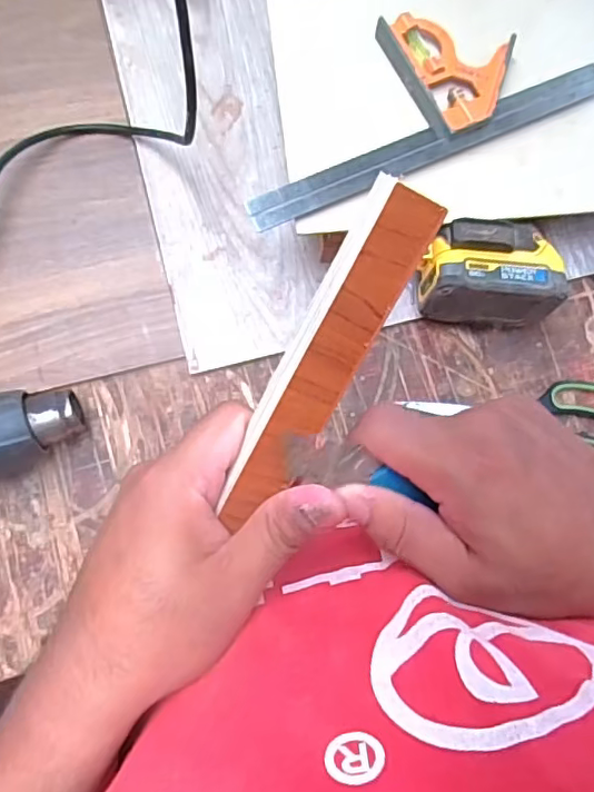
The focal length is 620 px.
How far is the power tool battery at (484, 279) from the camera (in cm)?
47.7
